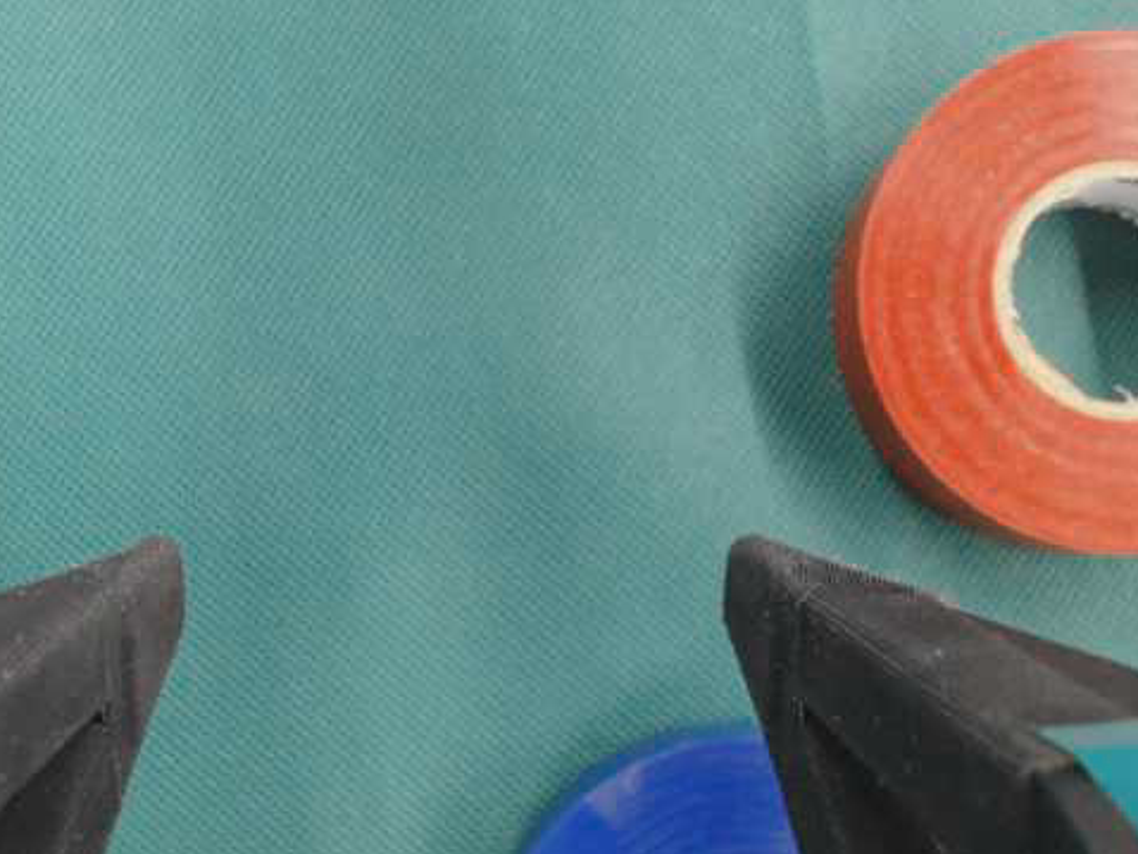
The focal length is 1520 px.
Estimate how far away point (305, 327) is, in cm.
23.2
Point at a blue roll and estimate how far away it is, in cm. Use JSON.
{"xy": [672, 829], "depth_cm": 20.9}
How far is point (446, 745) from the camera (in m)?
0.228
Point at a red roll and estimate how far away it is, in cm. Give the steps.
Pixel: (1074, 122)
Edge pixels: (1011, 58), (1011, 536)
Size in pixels = 536 - 58 = 478 px
Real size ≈ 6.7 cm
Distance from the camera = focal length * real size / size in pixels = 1520 * 6.7 / 478 = 21.3 cm
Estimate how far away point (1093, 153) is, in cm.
21.0
